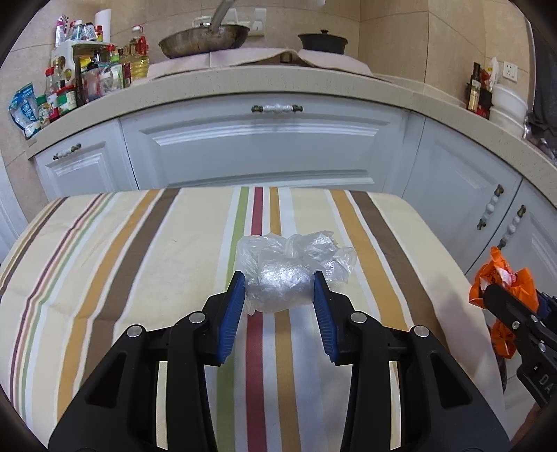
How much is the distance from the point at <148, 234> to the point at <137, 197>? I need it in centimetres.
It's about 10.9 centimetres.
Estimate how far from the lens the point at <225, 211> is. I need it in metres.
0.266 metres, roughly.
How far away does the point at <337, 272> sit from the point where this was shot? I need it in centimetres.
I'd estimate 12.7 centimetres.
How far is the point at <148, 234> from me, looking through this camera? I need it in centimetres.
The camera is 22.6 centimetres from the point at <148, 234>.
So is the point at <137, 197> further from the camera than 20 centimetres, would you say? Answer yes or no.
Yes.
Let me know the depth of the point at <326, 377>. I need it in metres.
Roughly 0.120 metres.
